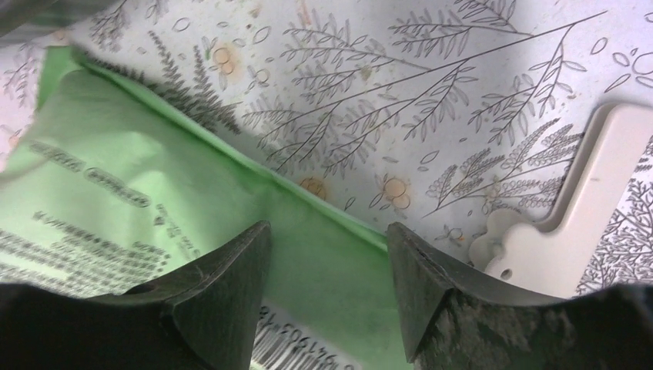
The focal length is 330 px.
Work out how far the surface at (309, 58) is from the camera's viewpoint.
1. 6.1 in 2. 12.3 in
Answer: 1
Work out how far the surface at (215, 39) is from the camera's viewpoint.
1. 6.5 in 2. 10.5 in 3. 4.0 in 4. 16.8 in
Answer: 1
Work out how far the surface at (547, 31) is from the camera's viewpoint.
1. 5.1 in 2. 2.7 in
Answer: 1
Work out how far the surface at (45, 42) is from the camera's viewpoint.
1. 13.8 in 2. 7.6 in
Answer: 2
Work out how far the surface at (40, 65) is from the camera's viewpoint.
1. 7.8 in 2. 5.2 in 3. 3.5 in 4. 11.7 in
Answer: 1
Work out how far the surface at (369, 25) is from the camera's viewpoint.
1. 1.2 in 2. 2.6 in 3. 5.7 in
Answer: 3
